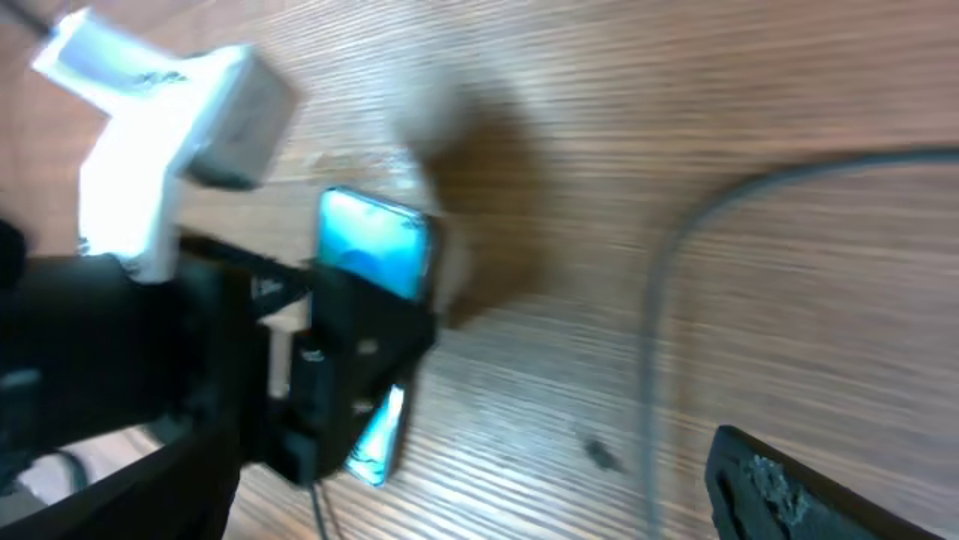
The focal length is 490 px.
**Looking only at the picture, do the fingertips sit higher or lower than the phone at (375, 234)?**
lower

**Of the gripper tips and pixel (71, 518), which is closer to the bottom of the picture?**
pixel (71, 518)

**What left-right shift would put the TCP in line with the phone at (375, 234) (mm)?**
47 millimetres left

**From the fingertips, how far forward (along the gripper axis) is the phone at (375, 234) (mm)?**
139 millimetres

